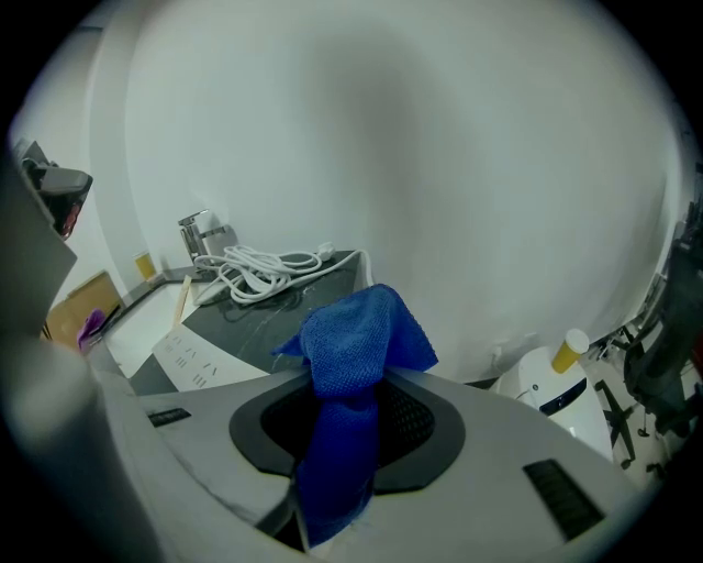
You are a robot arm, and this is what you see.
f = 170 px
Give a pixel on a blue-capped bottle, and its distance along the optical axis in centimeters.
I don't see the blue-capped bottle anywhere in the frame.
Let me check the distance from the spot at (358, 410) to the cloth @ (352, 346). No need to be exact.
About 4 centimetres.
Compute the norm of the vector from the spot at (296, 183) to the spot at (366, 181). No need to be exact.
About 18 centimetres.
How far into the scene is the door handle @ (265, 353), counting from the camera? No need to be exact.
I can't spot any door handle.
